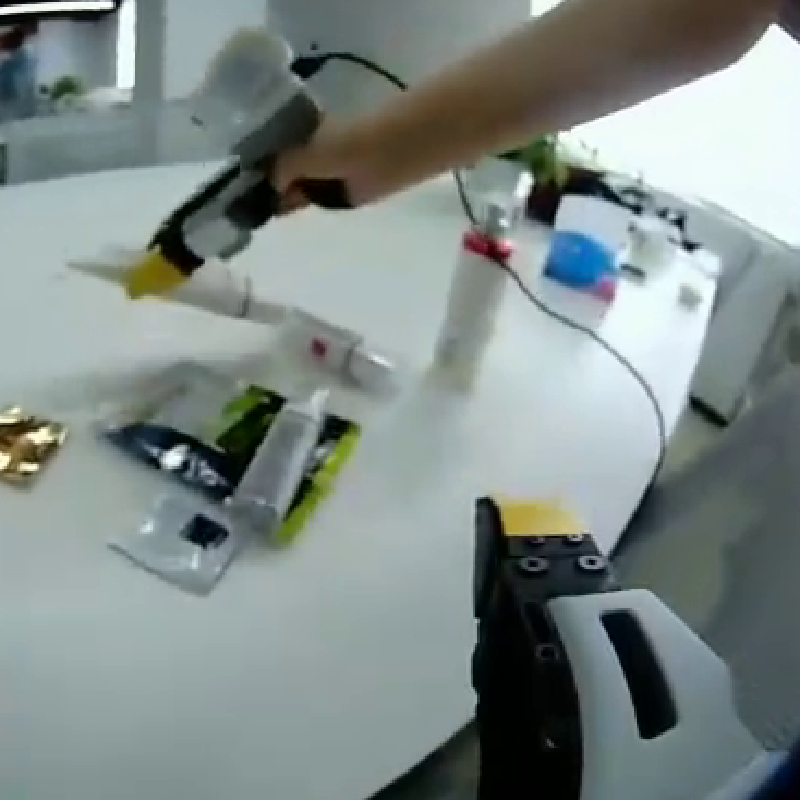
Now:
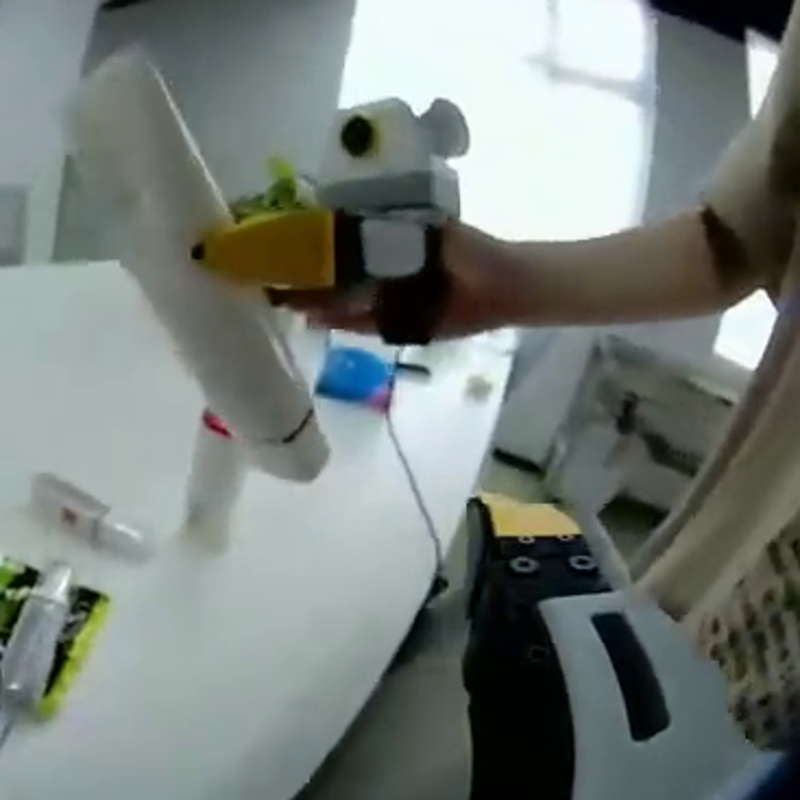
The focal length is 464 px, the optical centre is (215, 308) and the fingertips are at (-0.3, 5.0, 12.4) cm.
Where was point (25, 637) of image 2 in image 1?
[278, 451]
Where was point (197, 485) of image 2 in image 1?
[452, 321]
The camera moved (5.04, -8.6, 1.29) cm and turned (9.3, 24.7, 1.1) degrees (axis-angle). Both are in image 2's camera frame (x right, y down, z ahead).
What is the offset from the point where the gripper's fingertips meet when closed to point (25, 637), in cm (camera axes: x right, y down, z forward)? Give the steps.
In image 1: (278, 451)
Lens distortion: too large to triangulate
Depth by eye: about 22.0 cm
Right of the camera: about -12.1 cm
Down from the camera: about 20.9 cm
Offset = (right, down, depth) - fingertips = (-12.1, 20.9, 22.0) - (-0.3, 5.0, 12.4) = (-11.8, 15.9, 9.6) cm
Is that point where the fingertips would close? no
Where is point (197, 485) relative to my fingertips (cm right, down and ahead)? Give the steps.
In image 1: (452, 321)
Lens distortion: too large to triangulate
Depth by eye: about 37.4 cm
Right of the camera: about -1.6 cm
Down from the camera: about 15.0 cm
Offset = (right, down, depth) - fingertips = (-1.6, 15.0, 37.4) - (-0.3, 5.0, 12.4) = (-1.3, 10.0, 25.0) cm
Is that point where the fingertips would close? no
